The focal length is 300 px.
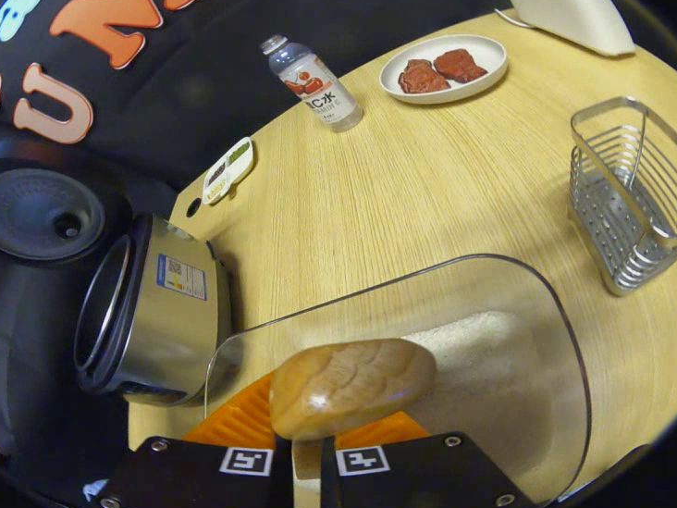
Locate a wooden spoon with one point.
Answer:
(351, 386)

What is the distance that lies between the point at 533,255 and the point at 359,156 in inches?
9.78

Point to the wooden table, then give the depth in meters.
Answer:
(411, 177), 0.292 meters

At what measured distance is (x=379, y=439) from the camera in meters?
0.079

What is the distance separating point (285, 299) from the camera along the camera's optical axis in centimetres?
31.0

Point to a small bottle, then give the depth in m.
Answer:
(313, 84), 0.321 m

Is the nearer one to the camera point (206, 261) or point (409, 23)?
point (206, 261)

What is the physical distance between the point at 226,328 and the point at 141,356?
0.100m

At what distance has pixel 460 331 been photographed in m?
0.190

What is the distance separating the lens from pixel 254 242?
395 mm

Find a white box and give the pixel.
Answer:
(563, 6)

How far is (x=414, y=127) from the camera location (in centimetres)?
32.3

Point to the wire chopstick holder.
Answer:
(632, 195)

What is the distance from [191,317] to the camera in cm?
24.7

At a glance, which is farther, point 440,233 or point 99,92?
point 99,92

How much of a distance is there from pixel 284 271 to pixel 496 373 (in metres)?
0.246

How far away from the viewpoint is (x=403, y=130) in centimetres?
33.2

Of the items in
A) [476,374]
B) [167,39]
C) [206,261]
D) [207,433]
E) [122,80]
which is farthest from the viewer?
[122,80]

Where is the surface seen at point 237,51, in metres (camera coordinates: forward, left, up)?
(0.448, 0.192, 0.467)

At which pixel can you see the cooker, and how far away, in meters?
(161, 315), 0.220 meters

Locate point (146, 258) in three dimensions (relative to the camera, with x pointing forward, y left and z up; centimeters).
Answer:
(23.2, 17.4, -0.7)

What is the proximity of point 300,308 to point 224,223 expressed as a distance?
0.899 feet

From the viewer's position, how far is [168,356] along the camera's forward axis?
220 mm
